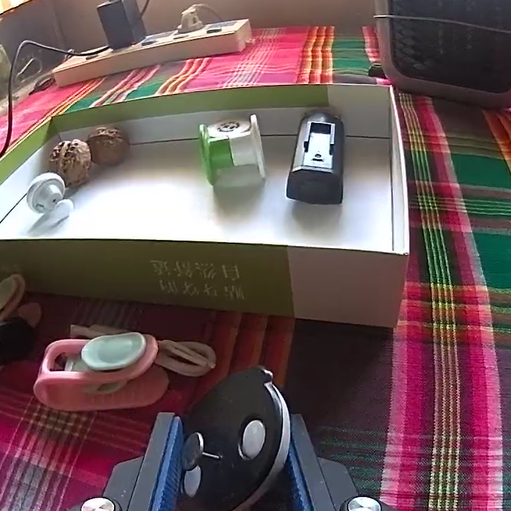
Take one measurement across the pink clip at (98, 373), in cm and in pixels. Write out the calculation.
Physical span ≈ 4.4 cm
Endpoints: (37, 377), (164, 370)
Span in pixels = √((164 − 37)² + (377 − 370)²) = 127 px
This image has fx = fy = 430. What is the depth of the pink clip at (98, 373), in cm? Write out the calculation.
Distance from the camera = focal length × physical span ÷ span in pixels = 430 × 4.4 ÷ 127 = 14.9 cm
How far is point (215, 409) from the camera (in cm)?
11.6
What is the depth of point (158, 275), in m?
0.155
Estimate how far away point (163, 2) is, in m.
0.527
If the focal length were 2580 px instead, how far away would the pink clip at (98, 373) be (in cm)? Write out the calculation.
Distance from the camera = focal length × physical span ÷ span in pixels = 2580 × 4.4 ÷ 127 = 89.4 cm
